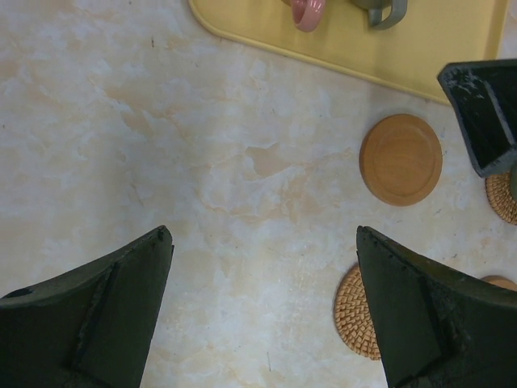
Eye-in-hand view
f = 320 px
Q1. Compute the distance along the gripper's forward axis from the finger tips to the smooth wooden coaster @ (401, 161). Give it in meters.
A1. The gripper's remaining advance to be level with the smooth wooden coaster @ (401, 161) is 0.142m.

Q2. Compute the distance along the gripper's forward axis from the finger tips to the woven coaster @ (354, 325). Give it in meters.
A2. The gripper's remaining advance to be level with the woven coaster @ (354, 325) is 0.019m.

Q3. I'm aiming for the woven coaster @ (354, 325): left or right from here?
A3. To grasp the woven coaster @ (354, 325), the jaws have to slide right.

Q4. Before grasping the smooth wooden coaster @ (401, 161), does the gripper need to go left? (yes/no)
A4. no

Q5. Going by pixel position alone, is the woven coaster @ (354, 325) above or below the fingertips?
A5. In the picture, the woven coaster @ (354, 325) is below the fingertips.

